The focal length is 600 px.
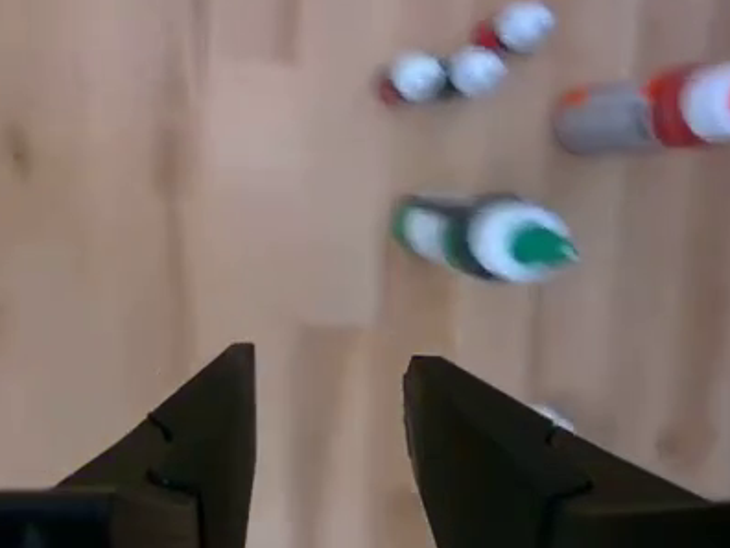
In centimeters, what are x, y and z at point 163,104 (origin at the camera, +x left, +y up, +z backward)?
(9.3, 7.8, -26.5)

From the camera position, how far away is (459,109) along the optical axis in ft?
1.012

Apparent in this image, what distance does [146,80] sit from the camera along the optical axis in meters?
0.261

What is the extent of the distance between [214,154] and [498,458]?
233mm

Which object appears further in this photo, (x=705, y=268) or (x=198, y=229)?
(x=705, y=268)

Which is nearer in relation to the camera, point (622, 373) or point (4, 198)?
point (4, 198)

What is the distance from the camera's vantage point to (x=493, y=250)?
22.4cm

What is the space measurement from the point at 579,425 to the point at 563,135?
0.164 metres

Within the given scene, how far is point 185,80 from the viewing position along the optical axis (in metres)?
0.266

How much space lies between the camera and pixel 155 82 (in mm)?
262

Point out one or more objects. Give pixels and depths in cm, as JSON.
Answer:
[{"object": "green-capped bottle", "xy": [489, 238], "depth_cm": 22.4}]

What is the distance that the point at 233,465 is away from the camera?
0.075 meters

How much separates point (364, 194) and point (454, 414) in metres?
0.223

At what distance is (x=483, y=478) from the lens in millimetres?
78

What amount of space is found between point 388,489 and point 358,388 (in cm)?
6.2

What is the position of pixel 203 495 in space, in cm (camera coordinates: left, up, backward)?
(1.6, -2.2, -5.8)

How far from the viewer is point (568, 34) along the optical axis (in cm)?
31.9

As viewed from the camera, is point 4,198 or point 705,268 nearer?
point 4,198
